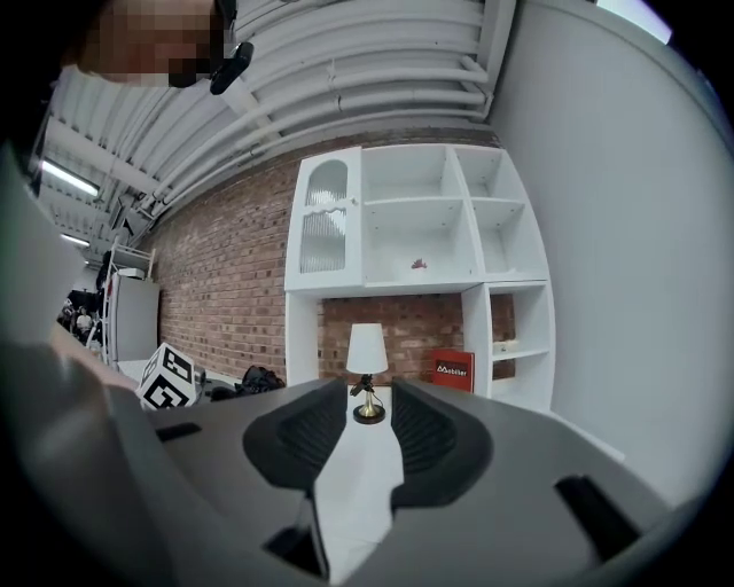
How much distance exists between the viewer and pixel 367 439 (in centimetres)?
47.3

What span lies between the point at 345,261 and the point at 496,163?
913 millimetres

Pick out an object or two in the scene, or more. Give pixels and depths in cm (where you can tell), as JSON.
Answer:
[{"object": "umbrella", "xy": [262, 380]}, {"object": "distant lamp", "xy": [367, 350], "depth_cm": 60.2}]

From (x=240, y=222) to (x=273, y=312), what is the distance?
845 mm

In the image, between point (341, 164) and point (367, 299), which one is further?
point (367, 299)

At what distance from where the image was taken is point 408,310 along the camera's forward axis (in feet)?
2.796

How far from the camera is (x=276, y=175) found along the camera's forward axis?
1174 millimetres

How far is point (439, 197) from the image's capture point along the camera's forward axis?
1.931 feet

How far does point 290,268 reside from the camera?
2.027 ft

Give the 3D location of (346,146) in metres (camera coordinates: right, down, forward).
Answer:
(-0.180, -1.138, 1.104)

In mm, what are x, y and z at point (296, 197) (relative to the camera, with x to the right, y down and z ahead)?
(-322, -415, 669)

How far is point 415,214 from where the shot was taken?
69.6 cm

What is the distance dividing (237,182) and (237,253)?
848mm

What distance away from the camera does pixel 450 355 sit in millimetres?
644

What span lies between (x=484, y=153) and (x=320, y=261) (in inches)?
36.19

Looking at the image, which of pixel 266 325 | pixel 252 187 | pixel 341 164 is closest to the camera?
pixel 341 164

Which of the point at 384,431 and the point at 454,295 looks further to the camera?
the point at 454,295

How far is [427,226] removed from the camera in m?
0.787
